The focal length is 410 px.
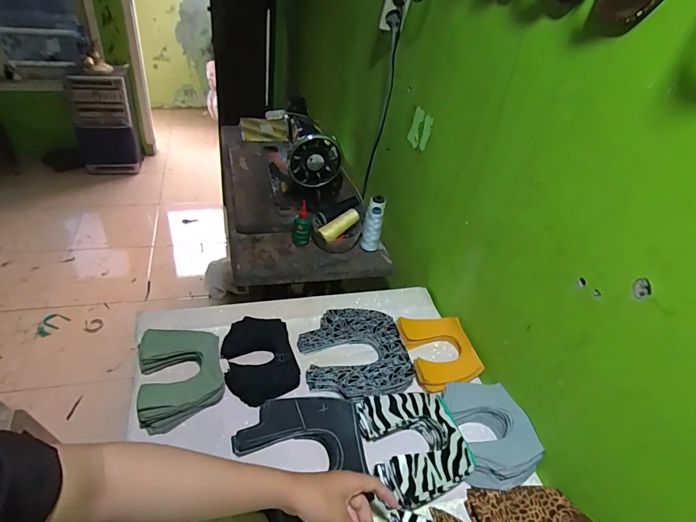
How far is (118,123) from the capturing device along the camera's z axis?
7.300 feet

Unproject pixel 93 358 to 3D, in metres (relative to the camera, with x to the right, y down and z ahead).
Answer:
(-0.969, 0.371, 1.450)

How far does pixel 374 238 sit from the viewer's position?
101.7cm

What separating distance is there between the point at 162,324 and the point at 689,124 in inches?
31.17

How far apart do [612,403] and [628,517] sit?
14.0 centimetres

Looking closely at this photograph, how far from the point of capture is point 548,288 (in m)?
0.61

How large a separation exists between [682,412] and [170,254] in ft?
6.45

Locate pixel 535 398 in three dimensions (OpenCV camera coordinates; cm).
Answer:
(28.3, 21.1, 65.1)

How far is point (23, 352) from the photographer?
55.01 inches

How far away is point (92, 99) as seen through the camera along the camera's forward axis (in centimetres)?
202.1

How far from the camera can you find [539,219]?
24.39 inches

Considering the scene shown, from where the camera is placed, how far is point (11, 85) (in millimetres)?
1952

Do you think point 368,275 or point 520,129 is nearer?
point 520,129

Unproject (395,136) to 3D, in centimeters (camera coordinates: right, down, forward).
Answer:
(11.8, -32.1, 106.1)

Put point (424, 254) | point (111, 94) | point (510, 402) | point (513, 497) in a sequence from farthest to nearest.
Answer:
point (111, 94), point (424, 254), point (510, 402), point (513, 497)

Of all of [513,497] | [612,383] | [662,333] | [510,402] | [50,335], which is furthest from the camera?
[50,335]

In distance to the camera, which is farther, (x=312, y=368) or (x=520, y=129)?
(x=312, y=368)

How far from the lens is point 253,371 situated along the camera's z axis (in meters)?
0.68

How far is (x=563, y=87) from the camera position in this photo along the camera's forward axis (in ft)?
1.81

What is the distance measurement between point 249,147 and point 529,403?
3.544 feet

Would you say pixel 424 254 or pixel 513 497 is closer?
pixel 513 497

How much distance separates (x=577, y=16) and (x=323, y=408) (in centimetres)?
62.6

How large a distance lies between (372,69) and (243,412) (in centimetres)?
102.0
